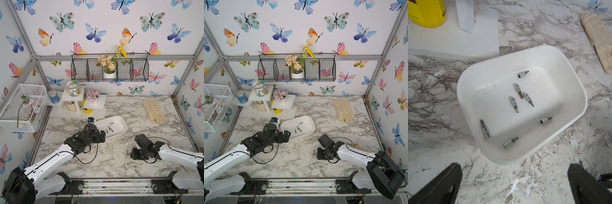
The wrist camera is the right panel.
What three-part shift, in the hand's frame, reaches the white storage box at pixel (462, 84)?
Left by 81 mm, up by 32 mm, forward by 111 mm
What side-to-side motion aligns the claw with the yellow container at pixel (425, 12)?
Left by 158 mm
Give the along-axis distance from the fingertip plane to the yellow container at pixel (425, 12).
188 mm
